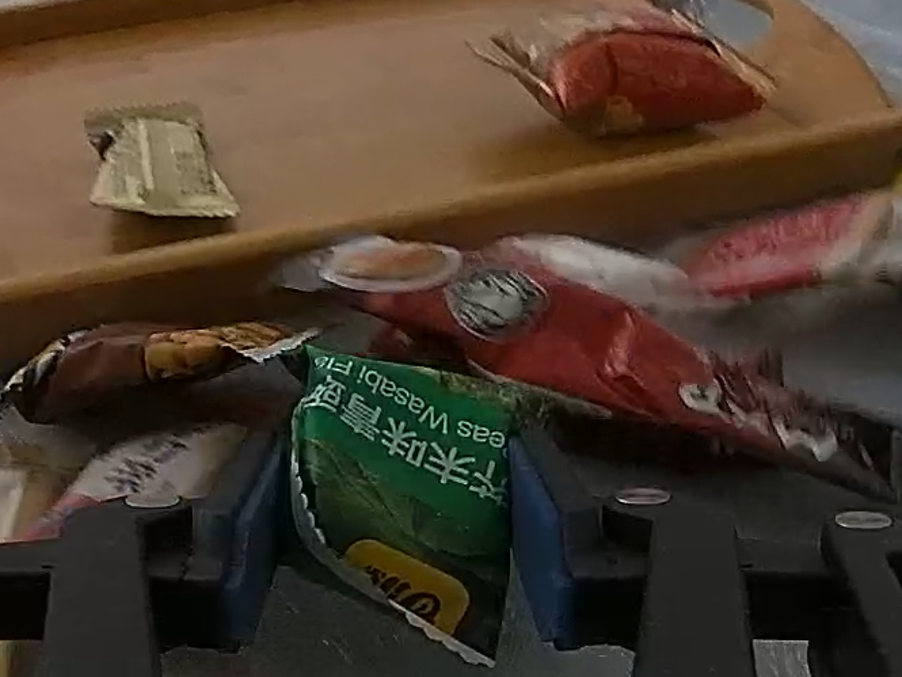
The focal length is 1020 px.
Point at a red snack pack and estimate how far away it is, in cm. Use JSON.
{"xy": [642, 82], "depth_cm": 31.5}
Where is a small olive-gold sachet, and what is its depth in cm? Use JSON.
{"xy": [153, 163], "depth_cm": 29.7}
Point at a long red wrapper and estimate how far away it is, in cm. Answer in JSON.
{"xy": [601, 353], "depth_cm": 18.3}
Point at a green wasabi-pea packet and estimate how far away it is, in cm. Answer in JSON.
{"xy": [398, 482], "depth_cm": 14.0}
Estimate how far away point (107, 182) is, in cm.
28.6
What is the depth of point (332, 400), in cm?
15.0
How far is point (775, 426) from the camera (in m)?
0.173
